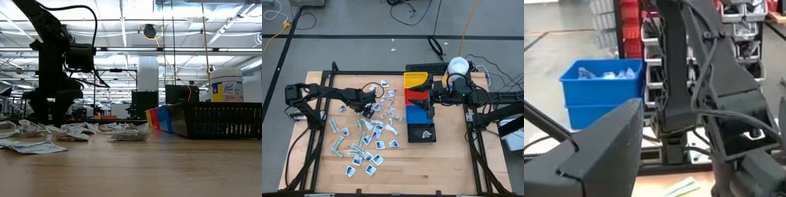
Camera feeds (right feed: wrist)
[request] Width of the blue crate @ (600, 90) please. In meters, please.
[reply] 0.568 m
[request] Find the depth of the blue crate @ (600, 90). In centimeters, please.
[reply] 235.8 cm
